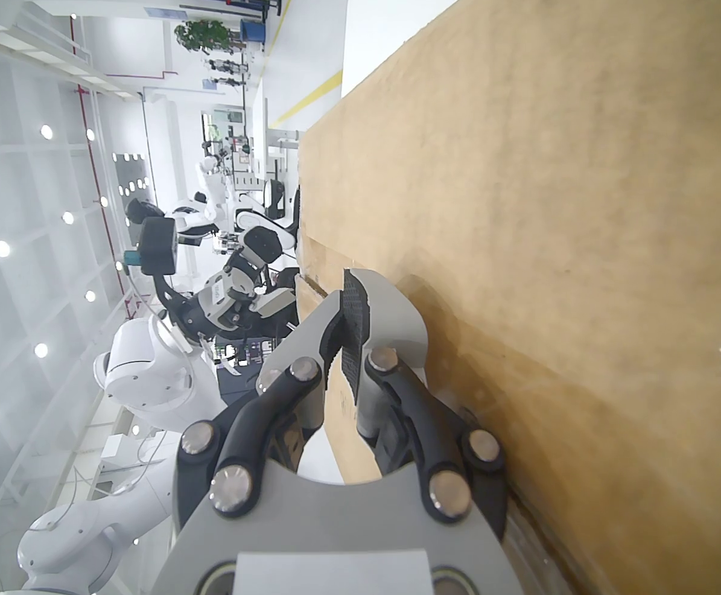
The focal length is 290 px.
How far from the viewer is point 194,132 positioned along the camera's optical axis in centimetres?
576.1

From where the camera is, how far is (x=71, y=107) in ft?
15.843

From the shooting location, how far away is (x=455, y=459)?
6.3cm

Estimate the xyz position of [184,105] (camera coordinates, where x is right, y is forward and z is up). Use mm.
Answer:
(-3607, 5515, 3908)

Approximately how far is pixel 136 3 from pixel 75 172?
3276 mm

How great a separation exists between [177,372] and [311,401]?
13.59 inches

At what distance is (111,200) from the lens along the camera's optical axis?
230.74 inches

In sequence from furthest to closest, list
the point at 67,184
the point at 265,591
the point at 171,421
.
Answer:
the point at 67,184 > the point at 171,421 > the point at 265,591

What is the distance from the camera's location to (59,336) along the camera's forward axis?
455.9cm

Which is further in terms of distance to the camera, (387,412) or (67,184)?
(67,184)

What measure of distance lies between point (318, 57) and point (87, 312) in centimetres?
622.2

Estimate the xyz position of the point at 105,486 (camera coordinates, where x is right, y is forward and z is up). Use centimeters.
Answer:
(-401.2, 416.0, -297.7)

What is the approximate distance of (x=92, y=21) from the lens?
171.09 inches

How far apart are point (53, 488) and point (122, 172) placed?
19.500 feet

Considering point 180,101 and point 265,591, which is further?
point 180,101

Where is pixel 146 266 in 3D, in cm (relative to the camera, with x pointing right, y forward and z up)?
(-21.1, 27.2, 3.0)

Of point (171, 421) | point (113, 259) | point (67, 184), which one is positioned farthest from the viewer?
point (113, 259)

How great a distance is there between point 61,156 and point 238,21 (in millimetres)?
4007

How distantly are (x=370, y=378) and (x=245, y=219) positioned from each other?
2121 millimetres

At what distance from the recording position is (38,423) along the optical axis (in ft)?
12.735

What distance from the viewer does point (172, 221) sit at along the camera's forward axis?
29.8 centimetres

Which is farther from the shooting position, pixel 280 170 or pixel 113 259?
pixel 113 259

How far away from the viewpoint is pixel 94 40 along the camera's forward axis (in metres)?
4.551
